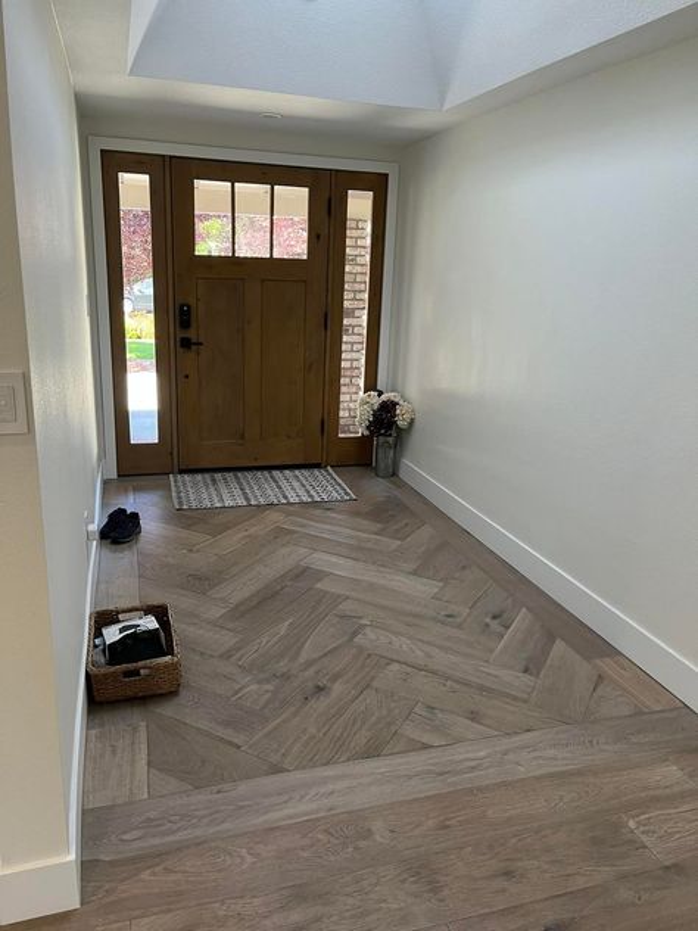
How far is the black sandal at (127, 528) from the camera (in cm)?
373.1
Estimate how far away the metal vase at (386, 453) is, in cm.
505.1
